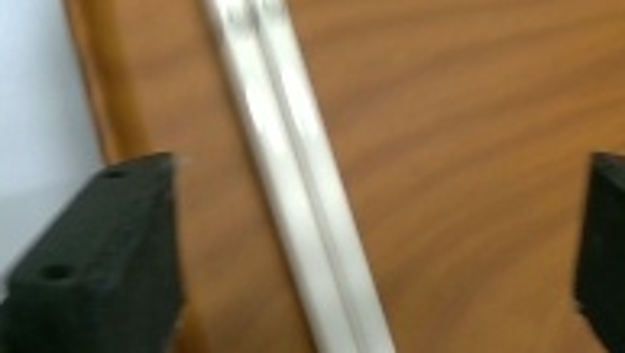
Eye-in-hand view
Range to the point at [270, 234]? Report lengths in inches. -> 5.3 in
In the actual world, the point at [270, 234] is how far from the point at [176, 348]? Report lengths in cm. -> 2.8 cm
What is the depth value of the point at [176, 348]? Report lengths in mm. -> 119 mm
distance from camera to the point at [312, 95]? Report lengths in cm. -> 14.6 cm
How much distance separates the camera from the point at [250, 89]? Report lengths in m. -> 0.140 m
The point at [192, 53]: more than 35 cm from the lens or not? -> No
